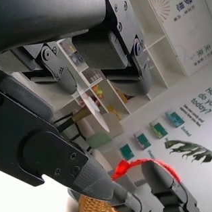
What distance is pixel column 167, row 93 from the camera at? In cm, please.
About 417.5 cm
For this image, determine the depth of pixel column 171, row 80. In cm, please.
About 432.2 cm
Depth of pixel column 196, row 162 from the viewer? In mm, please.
About 3102 mm
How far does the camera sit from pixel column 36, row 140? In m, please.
About 0.097 m
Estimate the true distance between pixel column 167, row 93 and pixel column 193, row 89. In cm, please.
About 41.8 cm
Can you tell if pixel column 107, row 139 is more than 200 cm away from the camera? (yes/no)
Yes
